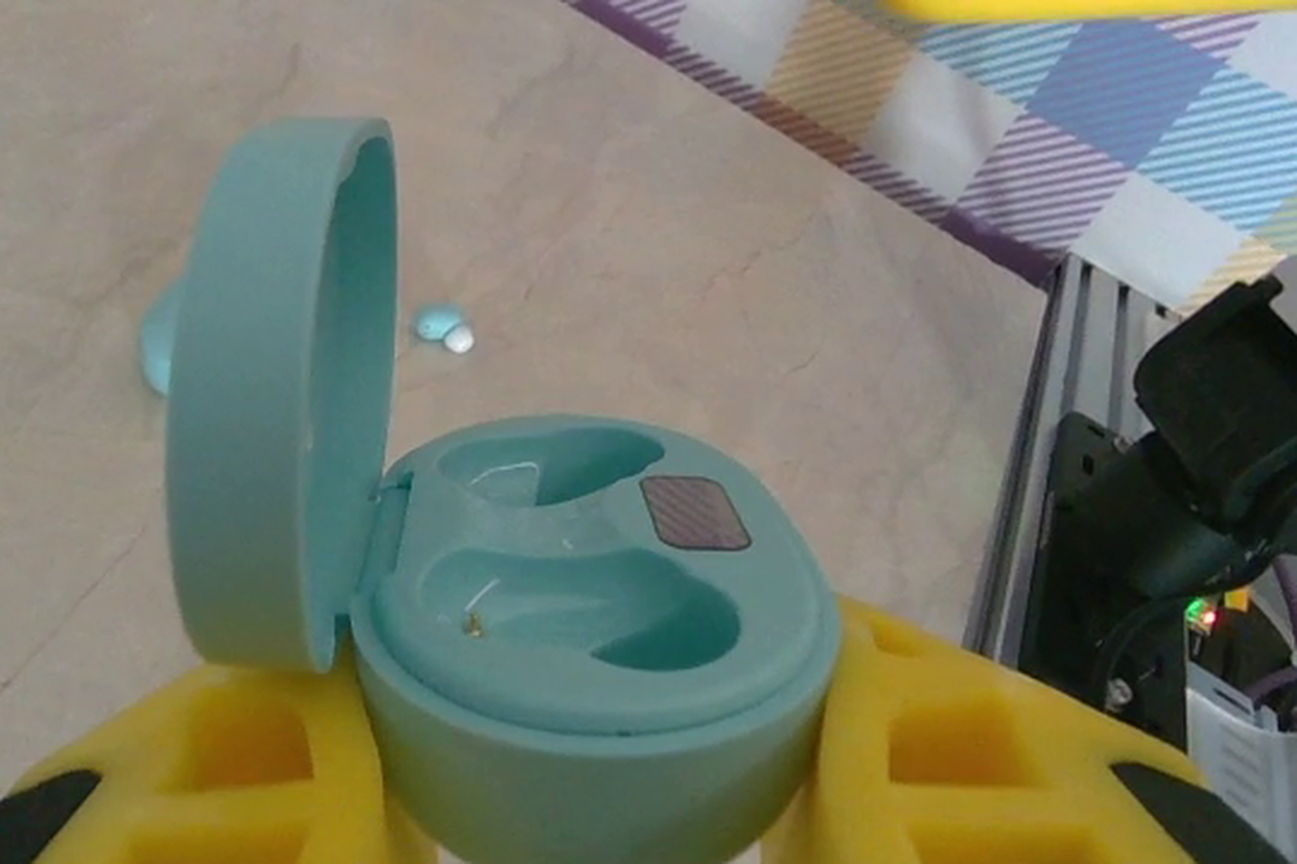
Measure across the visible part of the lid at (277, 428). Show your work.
Real size ≈ 3.6 cm
Opposite edges: (260, 666), (300, 121)
Size in pixels = √((300 - 260)² + (666 - 121)²) = 546 px
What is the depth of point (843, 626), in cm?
7.6
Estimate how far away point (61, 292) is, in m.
0.366
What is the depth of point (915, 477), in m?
0.460
